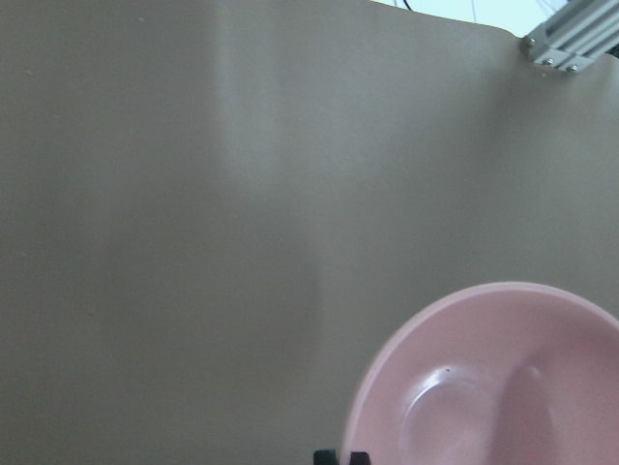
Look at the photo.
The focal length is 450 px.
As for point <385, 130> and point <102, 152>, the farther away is point <385, 130>.
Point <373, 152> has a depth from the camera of 36.3 cm.
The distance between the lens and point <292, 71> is 35.9 cm.
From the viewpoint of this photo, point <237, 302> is 29.6 cm away.
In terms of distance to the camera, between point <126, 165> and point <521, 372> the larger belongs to point <126, 165>.
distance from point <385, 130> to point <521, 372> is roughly 22.7 cm
